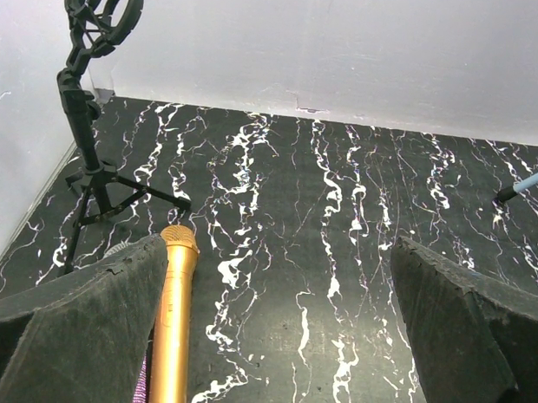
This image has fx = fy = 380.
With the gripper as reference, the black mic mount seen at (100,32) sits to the left.
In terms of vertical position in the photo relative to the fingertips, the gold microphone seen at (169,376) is further down.
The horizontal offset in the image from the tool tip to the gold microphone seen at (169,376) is 3.9 inches to the left.
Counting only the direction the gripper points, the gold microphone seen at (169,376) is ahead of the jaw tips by 0.3 inches.
